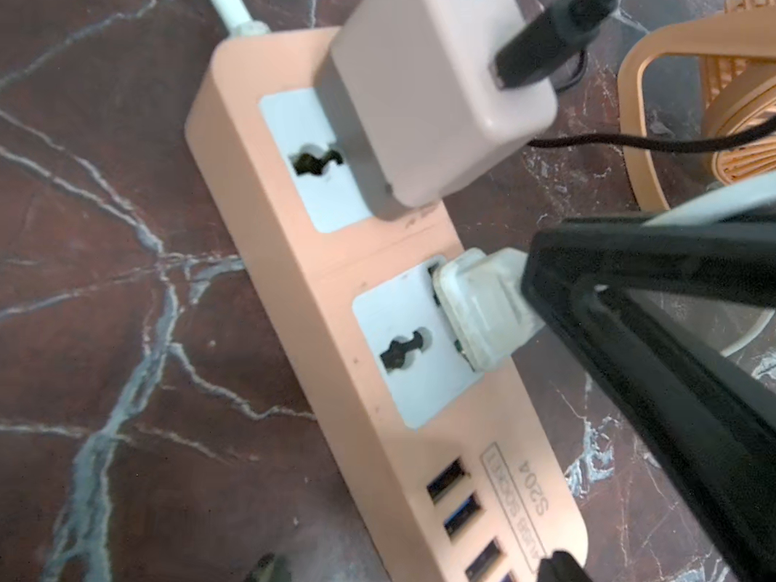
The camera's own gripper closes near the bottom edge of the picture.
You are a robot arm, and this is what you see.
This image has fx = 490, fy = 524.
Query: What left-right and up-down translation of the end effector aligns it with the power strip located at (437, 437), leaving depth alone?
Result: Right: 0.6 cm, then up: 0.2 cm
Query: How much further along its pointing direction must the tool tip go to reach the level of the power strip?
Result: 3.3 cm
